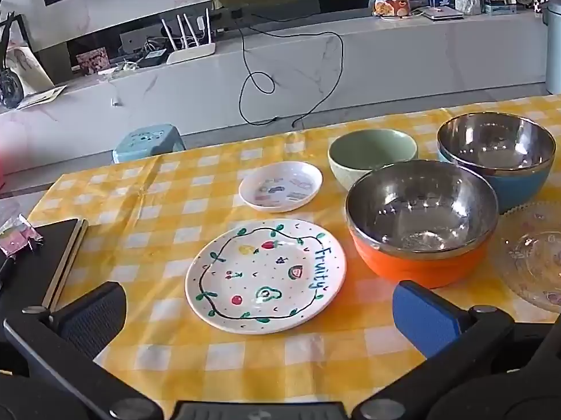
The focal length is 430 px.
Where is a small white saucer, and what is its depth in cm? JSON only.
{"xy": [281, 187], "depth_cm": 54.0}
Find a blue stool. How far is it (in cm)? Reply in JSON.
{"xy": [148, 142], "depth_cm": 145.8}
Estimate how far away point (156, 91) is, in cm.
171.5
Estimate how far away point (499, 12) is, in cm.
155.8
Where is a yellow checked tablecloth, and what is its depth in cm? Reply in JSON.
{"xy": [171, 202], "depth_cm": 56.4}
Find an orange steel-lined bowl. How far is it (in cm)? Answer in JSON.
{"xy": [422, 225], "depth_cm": 36.6}
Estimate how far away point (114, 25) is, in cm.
183.3
